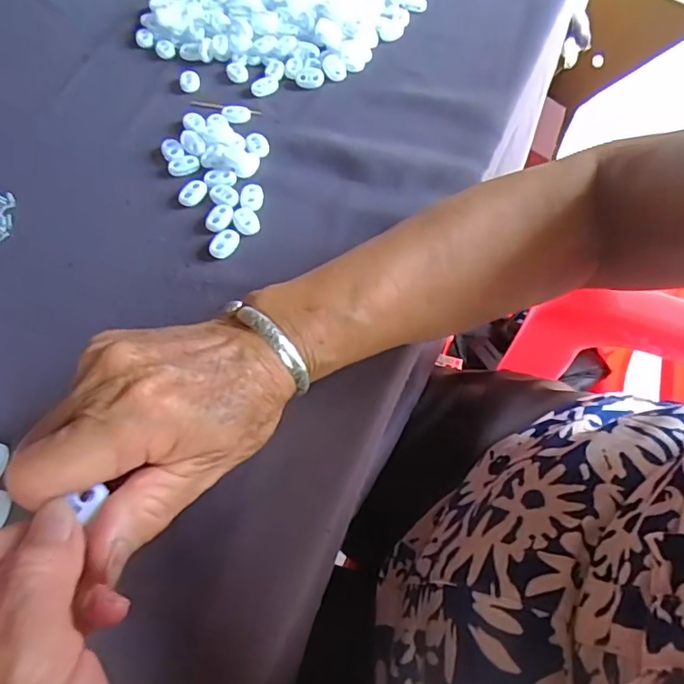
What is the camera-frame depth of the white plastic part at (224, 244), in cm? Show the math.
Edges: (211, 256), (236, 231)
Actual span parallel to the image plane ≈ 2.3 cm
Span in the image = √((236 − 211)² + (256 − 231)²) = 35 px
Focal length ≈ 540 px
Distance from the camera = focal length × actual span / span in the image = 540 × 2.3 / 35 = 35.5 cm
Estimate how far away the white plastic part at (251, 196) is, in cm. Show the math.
Edges: (253, 183), (253, 211)
Actual span parallel to the image plane ≈ 1.9 cm
Span in the image = 211 − 183 = 28 px
Distance from the camera = focal length × actual span / span in the image = 540 × 1.9 / 28 = 36.6 cm
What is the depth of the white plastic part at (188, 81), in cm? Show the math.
Edges: (189, 70), (189, 93)
Actual span parallel to the image plane ≈ 1.9 cm
Span in the image = 93 − 70 = 23 px
Distance from the camera = focal length × actual span / span in the image = 540 × 1.9 / 23 = 44.6 cm
